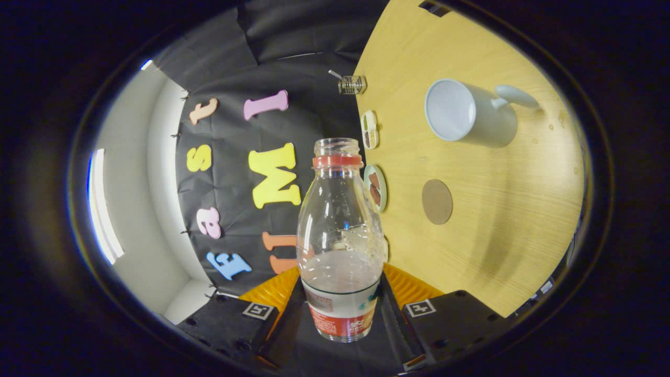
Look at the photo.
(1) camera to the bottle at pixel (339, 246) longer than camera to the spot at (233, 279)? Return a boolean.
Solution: false
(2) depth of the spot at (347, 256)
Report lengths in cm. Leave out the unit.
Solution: 9.6
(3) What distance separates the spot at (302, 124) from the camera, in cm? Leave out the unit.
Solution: 80.8
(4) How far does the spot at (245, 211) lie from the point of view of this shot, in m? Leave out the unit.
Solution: 0.891
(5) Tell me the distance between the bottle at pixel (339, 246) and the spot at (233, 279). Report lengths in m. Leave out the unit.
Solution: 1.396
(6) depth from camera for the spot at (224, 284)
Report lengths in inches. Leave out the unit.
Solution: 38.7
